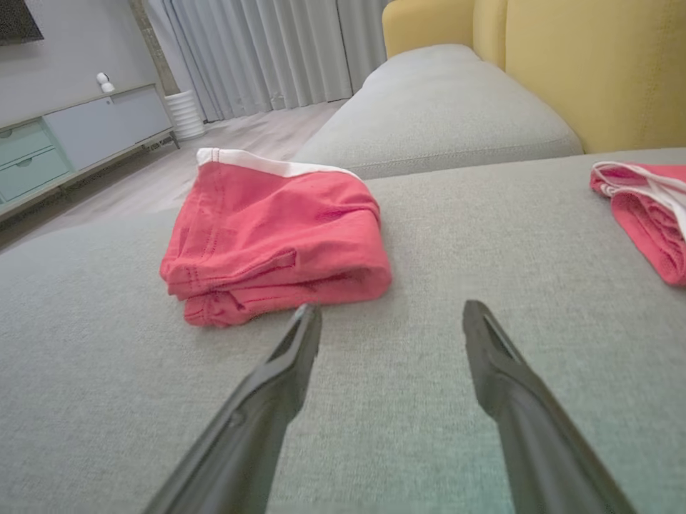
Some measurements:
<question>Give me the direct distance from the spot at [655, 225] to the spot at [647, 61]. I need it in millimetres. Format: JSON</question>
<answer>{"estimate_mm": 390}</answer>
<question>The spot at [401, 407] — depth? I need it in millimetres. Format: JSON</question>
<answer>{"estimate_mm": 164}</answer>
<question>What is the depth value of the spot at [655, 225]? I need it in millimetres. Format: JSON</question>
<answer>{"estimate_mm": 211}</answer>
